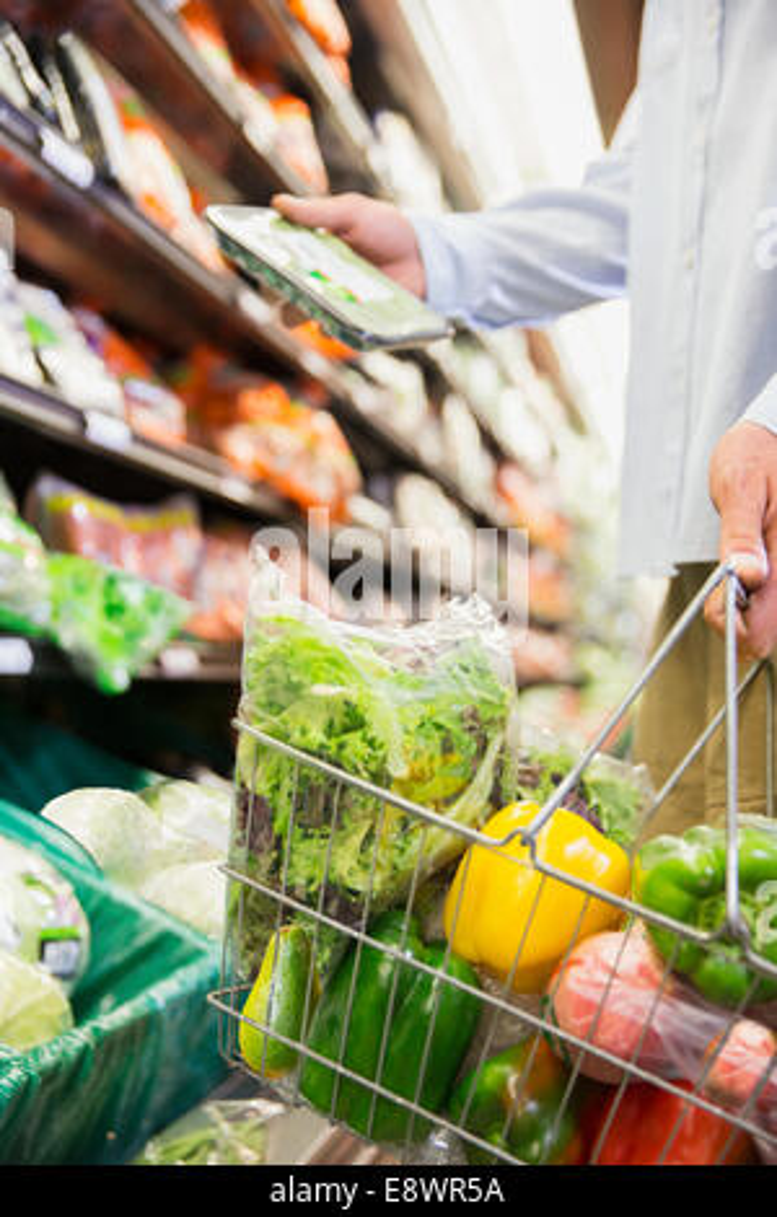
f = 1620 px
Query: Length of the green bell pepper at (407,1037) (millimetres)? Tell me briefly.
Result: 103 mm end to end.
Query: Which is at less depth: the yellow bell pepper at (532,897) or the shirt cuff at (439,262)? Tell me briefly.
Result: The closer one is the yellow bell pepper.
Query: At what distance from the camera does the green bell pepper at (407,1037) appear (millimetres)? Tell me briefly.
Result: The green bell pepper at (407,1037) sits about 765 mm away.
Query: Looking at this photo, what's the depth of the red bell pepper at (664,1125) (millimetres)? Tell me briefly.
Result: The red bell pepper at (664,1125) sits about 717 mm away.
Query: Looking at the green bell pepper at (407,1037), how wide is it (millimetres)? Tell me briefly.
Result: 73 mm or so.
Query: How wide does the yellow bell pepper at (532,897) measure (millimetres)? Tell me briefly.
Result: 87 mm, roughly.
